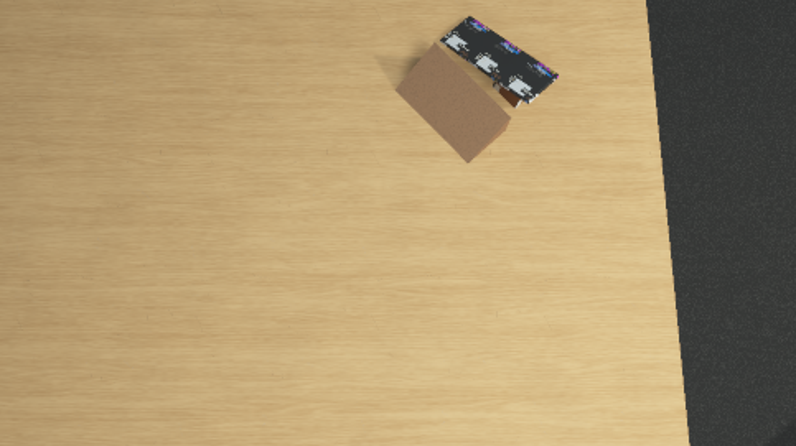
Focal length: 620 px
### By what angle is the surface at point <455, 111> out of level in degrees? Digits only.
30

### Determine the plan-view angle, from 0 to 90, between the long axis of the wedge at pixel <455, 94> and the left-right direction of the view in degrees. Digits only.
47

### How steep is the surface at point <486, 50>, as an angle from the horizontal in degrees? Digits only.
18

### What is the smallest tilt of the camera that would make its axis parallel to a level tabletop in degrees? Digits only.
75

